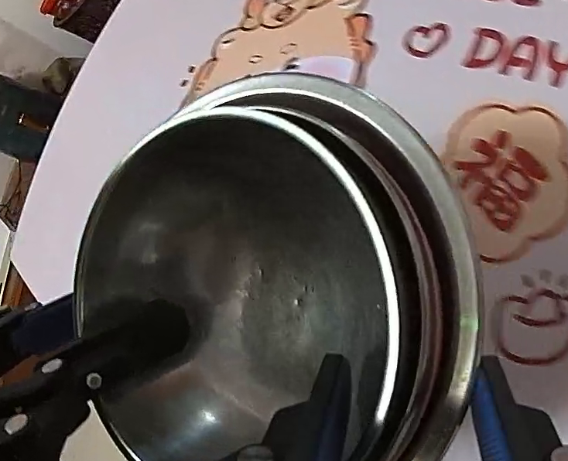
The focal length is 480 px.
### Depth reading at point <497, 401> in inches?
around 3.5 inches

### Is it point <560, 424> or point <35, 58> that's closer to the camera?
point <560, 424>

### For this image, determine the depth of point <285, 432>. (in inches)
around 3.5 inches

### dist point <497, 401> to point <560, 424> in inches?
around 5.4 inches

### How much distance separates the camera from point <114, 207> in inches?
around 5.9 inches

